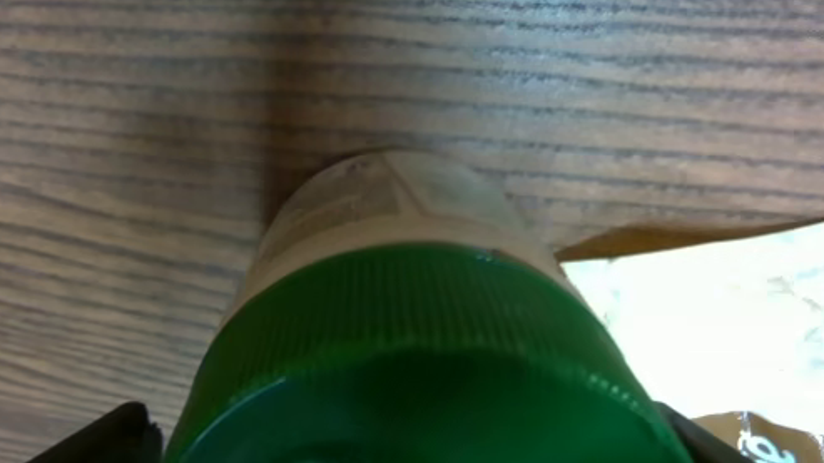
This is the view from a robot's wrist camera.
Operator: distance gripper fingertips→the printed snack wrapper at (754, 320) in cm? Just the number.
Robot: 10.3
